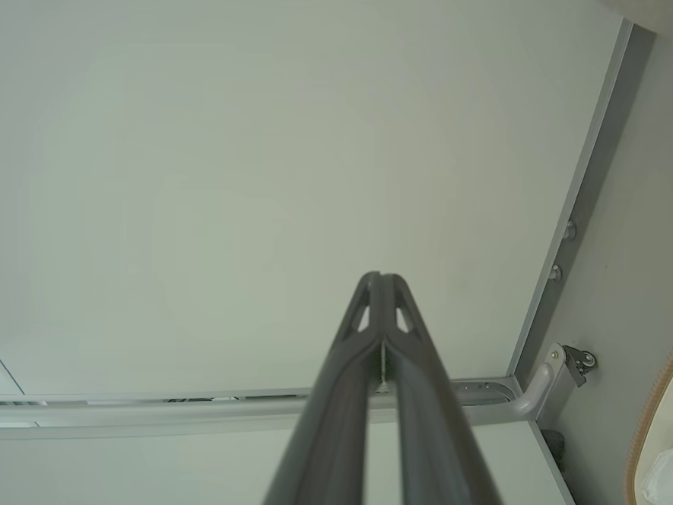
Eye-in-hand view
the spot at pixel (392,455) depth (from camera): 72.1cm
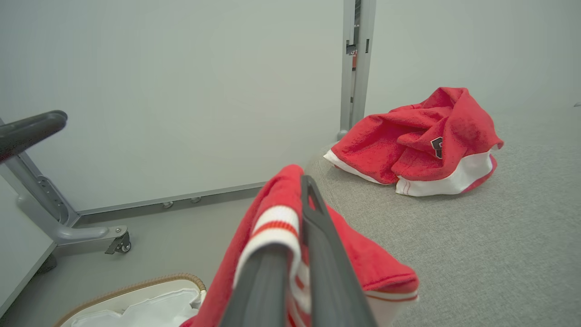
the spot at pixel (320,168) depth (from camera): 41.2cm
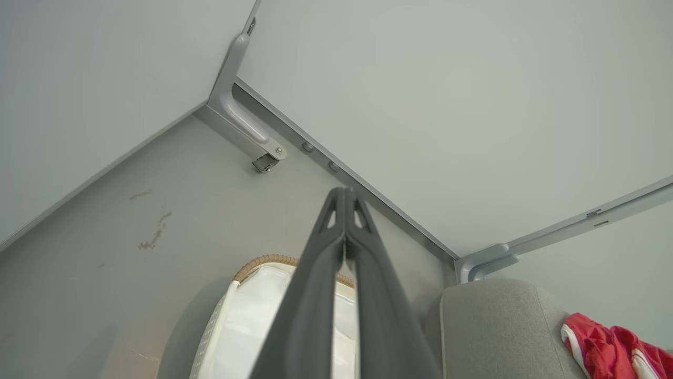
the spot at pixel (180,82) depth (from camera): 40.0cm
